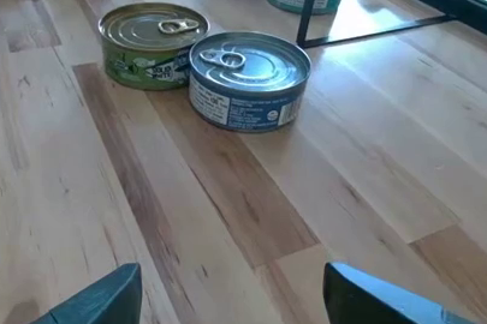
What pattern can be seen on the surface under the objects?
Wood grain in planks
How far off is the gold tin at [154, 45] from whoever took this picture, in cm? No need to be exact. Spell it out.
twenty-nine centimetres
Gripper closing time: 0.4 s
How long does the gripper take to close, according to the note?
The gripper takes 0.4 s to close.
The gold tin at [154, 45] — how much sideways and how much up or down to line up, in cm? No need to be exact. Spell it out.
left five centimetres, up seven centimetres
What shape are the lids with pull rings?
Round
What is the distance that the fingertips are from the blue-labelled silver tin at [250, 77], in cm? No need to be exact. Spell it out.
nineteen centimetres
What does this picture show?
Sealed tins stand on a wooden surface, with the tips of a gripper's two fingers at the bottom edge and a black frame at the top right.
